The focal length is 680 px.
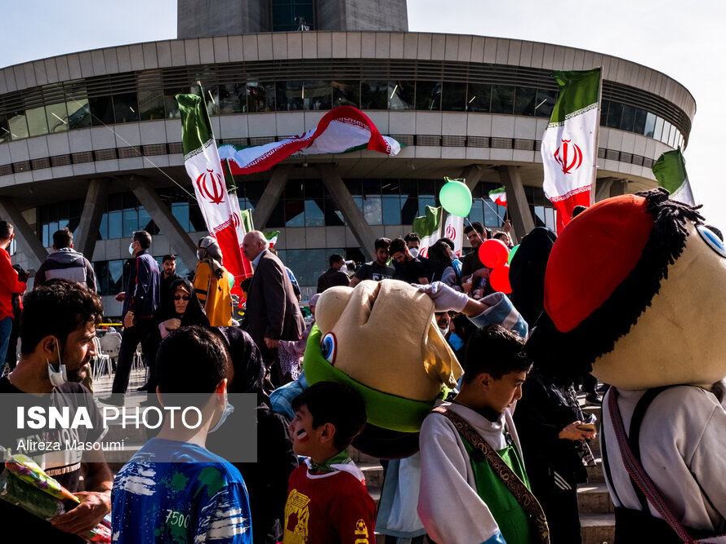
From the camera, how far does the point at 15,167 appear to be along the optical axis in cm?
3044

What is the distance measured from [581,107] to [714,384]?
256 inches

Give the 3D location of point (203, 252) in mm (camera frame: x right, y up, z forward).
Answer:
(-1611, 198, 6962)

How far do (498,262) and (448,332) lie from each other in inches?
69.7

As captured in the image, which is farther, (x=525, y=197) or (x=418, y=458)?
(x=525, y=197)

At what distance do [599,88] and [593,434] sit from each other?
18.9 feet

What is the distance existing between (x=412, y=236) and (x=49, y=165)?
2458 centimetres

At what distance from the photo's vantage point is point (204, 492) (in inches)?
73.6

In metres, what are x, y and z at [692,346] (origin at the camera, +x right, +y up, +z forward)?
(0.94, -0.21, 1.93)

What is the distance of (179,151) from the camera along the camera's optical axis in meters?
28.6

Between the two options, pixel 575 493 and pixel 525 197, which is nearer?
pixel 575 493

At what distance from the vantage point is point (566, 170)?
26.0 feet

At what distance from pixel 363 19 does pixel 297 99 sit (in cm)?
1501

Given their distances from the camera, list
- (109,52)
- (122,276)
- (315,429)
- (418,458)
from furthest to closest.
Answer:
(122,276)
(109,52)
(418,458)
(315,429)

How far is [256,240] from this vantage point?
20.1 ft

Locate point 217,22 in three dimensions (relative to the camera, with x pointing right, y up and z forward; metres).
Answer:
(-8.65, 14.88, 40.92)

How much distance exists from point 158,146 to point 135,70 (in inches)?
124

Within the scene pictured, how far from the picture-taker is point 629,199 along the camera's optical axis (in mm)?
2062

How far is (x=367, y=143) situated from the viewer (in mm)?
26551

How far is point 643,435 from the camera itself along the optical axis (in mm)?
1916

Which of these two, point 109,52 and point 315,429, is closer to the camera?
point 315,429

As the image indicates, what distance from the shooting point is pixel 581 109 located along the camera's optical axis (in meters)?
8.14

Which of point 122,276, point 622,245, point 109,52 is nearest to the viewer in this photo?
point 622,245
